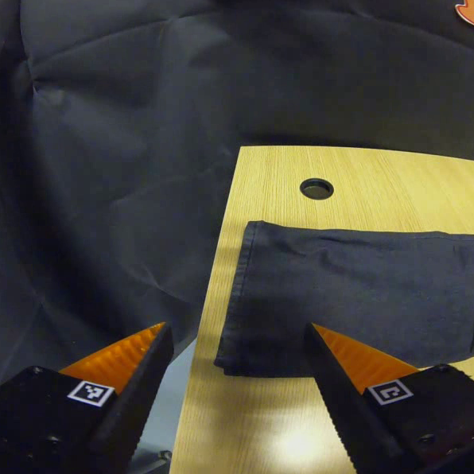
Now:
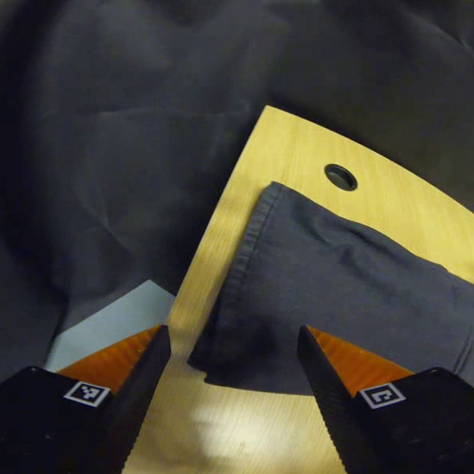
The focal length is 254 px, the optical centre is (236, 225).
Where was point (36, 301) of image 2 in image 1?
hidden
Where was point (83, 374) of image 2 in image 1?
on the gripper
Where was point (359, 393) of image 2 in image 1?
on the gripper
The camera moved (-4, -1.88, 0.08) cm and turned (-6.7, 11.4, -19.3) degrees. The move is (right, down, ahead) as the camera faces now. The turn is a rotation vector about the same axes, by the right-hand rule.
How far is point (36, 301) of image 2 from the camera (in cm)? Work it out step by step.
Match in image 1: hidden, so can't triangulate
Depth ≈ 54.9 cm
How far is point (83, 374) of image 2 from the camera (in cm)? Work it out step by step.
Match in image 1: it moves with the camera, so can't triangulate
Depth ≈ 7.1 cm
